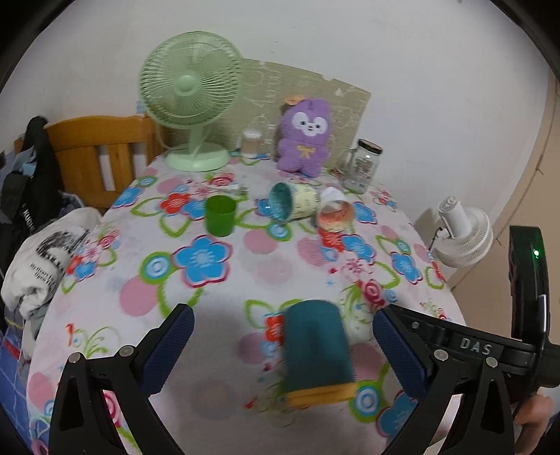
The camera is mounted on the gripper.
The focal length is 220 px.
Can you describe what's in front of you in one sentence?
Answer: A table with a colourful floral cloth holds a green fan, a purple plush toy, a glass jar, a green cup and a few other items, with black gripper fingers in the foreground and a wooden chair behind.
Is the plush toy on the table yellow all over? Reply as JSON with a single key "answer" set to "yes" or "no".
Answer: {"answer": "no"}
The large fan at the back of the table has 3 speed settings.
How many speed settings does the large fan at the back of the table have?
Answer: 3 speed settings
Roughly how far is the teal cup at [316, 350] from the green fan at [190, 94] in the actual scene?
Answer: I get 44.2 centimeters.
Does the green cup at [220, 215] measure wider than 8 centimeters across? (Y/N)
Answer: N
